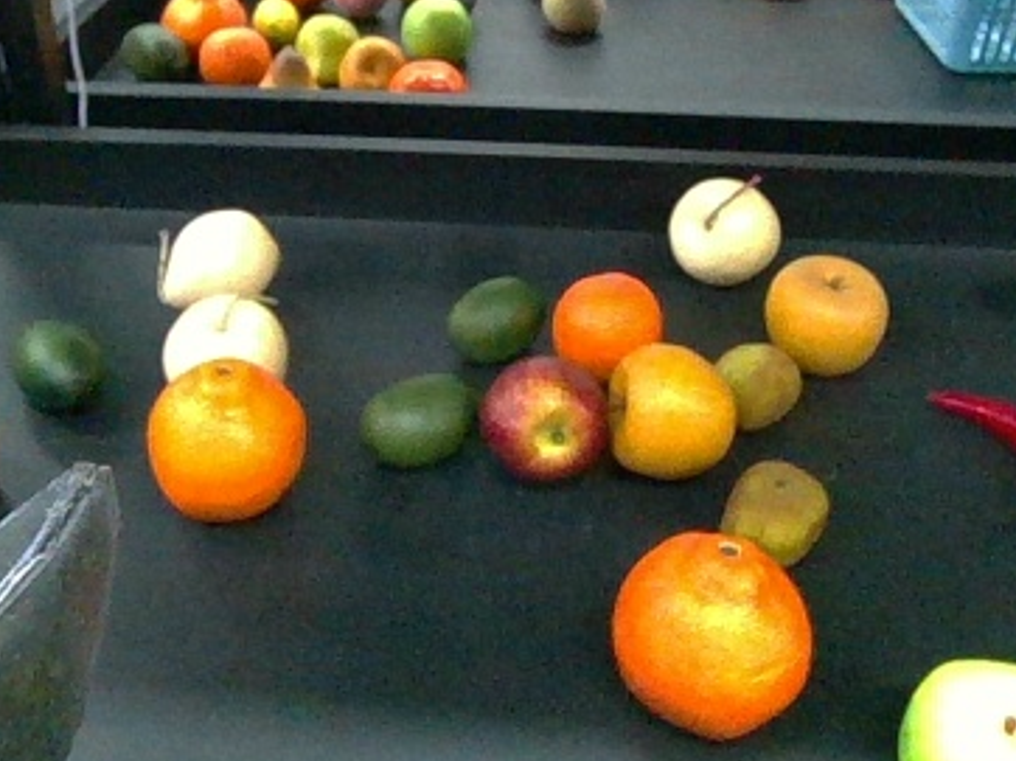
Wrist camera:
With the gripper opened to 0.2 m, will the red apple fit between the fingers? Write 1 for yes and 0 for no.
1
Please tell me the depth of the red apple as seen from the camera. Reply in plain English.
About 0.708 m.
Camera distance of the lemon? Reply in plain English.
Somewhere near 0.707 m.
